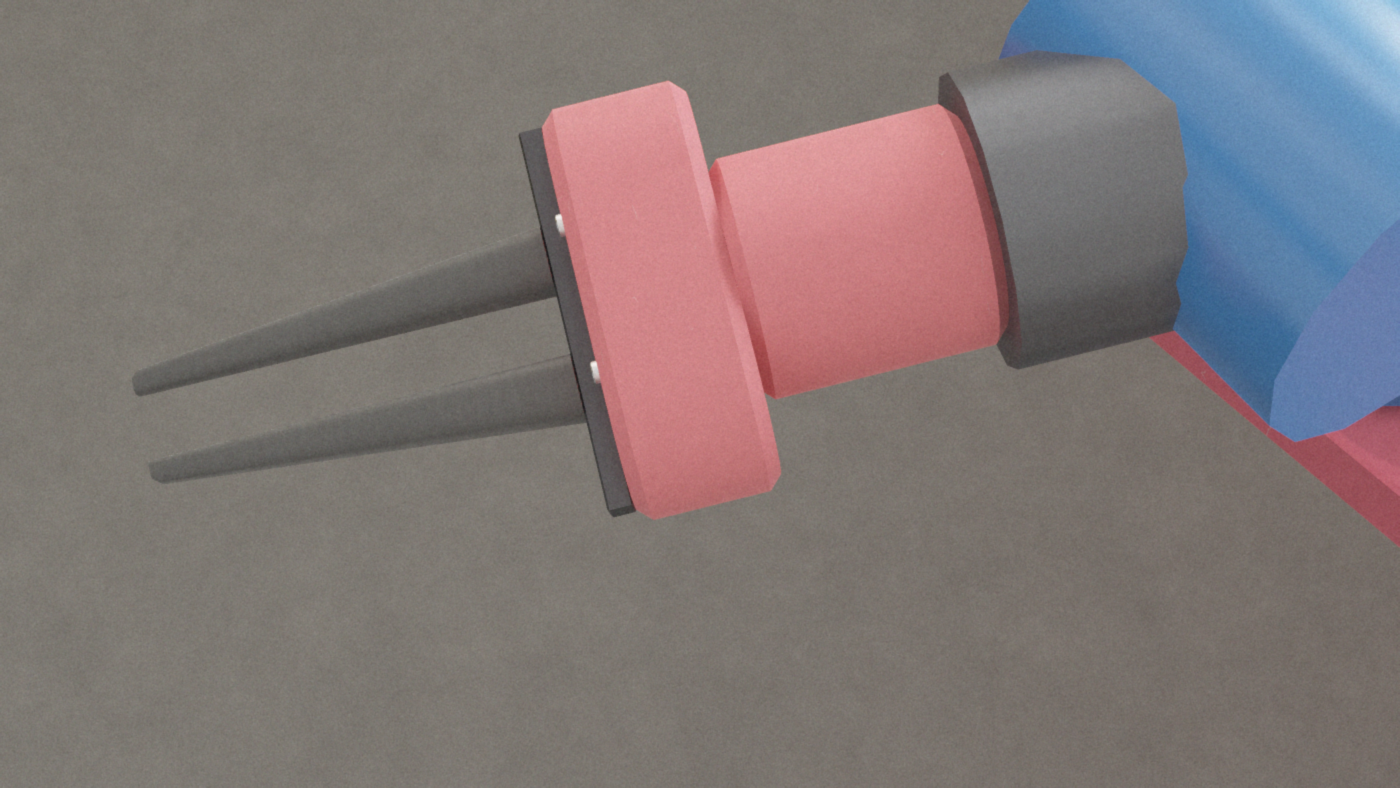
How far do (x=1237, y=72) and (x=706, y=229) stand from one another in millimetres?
117

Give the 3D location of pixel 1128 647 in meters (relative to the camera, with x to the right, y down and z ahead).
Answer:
(0.337, 0.200, 1.721)

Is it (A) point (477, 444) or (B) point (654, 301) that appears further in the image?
(A) point (477, 444)

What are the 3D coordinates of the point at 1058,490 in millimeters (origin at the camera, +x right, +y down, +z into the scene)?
(296, 80, 1808)

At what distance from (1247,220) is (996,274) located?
0.178ft

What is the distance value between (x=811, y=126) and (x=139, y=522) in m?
0.715

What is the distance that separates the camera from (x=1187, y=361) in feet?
2.900

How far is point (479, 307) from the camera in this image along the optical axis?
0.496 meters

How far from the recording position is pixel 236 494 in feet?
5.899

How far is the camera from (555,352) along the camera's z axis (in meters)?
1.887

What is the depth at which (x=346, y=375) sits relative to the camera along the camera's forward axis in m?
1.871

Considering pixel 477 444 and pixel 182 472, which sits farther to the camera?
pixel 477 444

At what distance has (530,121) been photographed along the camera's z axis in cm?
204.7

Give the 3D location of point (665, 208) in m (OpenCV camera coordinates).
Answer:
(-0.007, -0.040, 0.474)

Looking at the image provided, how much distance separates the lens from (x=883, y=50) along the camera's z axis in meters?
2.107

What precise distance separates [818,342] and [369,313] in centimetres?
10.2

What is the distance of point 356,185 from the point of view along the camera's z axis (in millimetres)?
1998

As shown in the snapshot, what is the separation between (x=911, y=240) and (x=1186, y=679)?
1304mm

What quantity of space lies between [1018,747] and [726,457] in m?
1.247

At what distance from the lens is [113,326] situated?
6.232 feet
